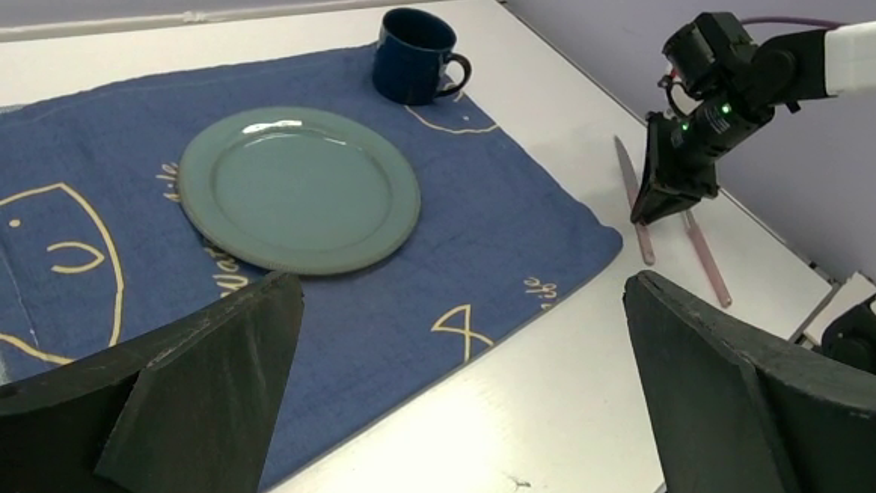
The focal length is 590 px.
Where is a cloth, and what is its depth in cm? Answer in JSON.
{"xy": [106, 261], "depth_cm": 44.1}
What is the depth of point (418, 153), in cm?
65.3
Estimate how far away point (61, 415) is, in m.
0.07
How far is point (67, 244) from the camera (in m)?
0.44
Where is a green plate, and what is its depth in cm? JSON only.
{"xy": [296, 190], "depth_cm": 55.3}
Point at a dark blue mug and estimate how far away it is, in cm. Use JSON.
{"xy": [413, 52], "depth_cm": 66.3}
